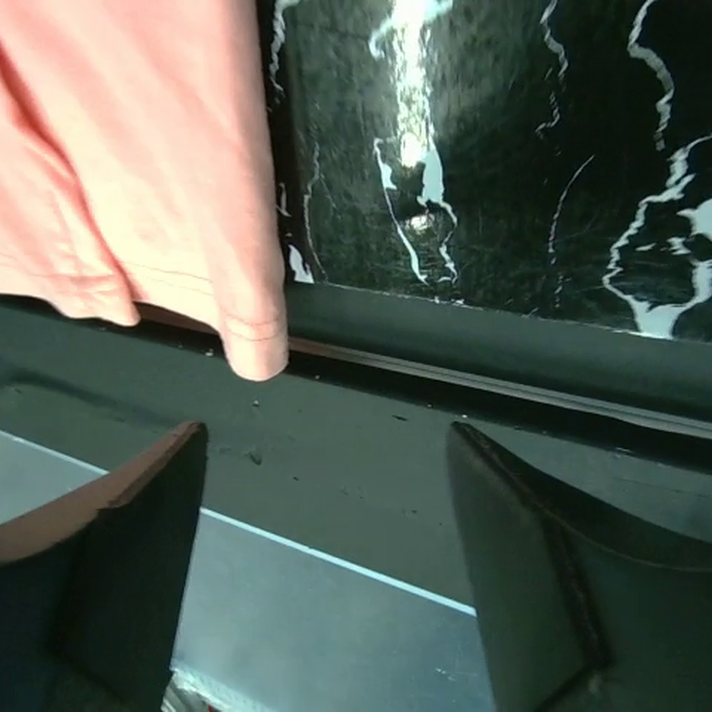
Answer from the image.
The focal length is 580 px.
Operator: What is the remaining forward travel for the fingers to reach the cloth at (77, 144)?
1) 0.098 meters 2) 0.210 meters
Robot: 1
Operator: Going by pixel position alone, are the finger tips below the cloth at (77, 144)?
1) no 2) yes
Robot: 2
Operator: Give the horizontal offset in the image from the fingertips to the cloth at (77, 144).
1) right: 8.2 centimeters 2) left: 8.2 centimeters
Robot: 2
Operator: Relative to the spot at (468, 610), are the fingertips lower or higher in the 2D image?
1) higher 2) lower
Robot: 1
